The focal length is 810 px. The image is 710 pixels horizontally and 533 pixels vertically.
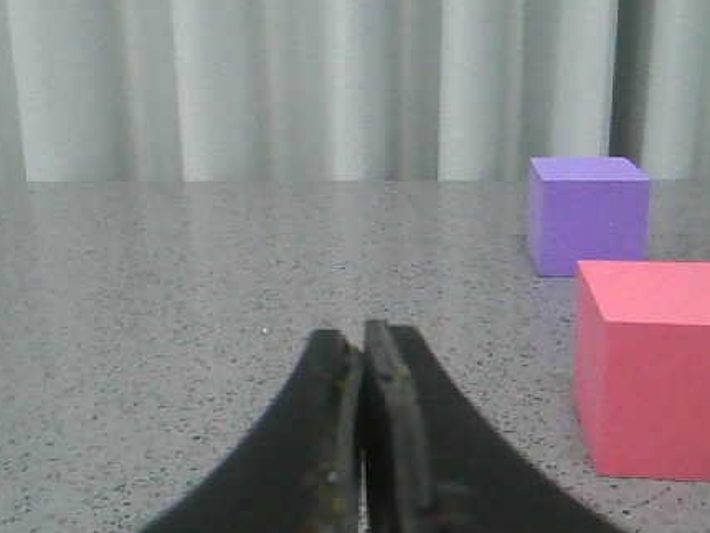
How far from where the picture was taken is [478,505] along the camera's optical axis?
0.240 ft

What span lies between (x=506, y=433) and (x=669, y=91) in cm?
46.4

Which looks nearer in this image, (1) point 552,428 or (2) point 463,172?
(1) point 552,428

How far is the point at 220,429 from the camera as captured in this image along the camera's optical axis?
336 millimetres

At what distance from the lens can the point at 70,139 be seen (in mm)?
729

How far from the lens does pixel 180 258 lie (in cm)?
53.4

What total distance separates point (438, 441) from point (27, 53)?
2.295ft

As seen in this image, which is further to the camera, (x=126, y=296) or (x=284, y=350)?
(x=126, y=296)

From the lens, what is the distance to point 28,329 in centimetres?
43.6

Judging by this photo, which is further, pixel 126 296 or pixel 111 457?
pixel 126 296

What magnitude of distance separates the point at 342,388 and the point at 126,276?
42.9 cm

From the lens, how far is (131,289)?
0.483m

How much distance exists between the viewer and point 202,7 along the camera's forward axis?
67.6cm

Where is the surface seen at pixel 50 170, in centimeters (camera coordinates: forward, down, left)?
(73.0, -8.7, 27.5)

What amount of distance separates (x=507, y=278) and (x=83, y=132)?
436mm

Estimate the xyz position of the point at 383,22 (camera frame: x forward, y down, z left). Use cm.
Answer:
(68.6, -21.1, -2.5)

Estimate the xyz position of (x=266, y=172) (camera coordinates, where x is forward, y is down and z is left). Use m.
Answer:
(0.750, -0.088, 0.082)

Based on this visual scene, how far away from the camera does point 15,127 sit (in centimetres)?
73.4

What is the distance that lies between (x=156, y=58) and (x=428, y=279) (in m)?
0.371

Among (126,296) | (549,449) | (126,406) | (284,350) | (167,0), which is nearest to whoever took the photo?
(549,449)

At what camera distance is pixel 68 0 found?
0.688m

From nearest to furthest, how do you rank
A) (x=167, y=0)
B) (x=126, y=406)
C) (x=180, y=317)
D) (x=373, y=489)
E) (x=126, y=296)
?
(x=373, y=489), (x=126, y=406), (x=180, y=317), (x=126, y=296), (x=167, y=0)

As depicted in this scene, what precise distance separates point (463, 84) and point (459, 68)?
14 millimetres
